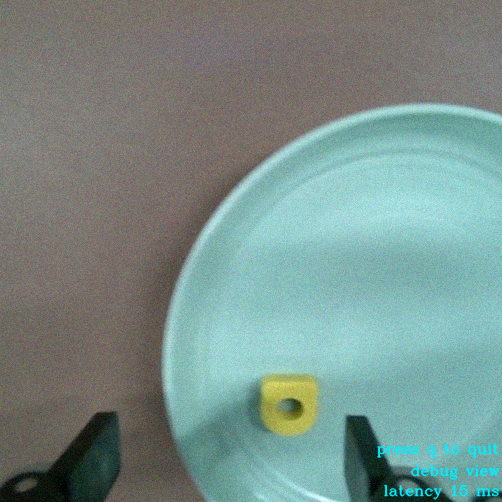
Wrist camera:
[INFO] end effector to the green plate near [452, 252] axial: 1.5 in
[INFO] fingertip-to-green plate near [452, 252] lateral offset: 3.6 in to the right
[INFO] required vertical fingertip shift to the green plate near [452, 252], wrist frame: 2.4 in up
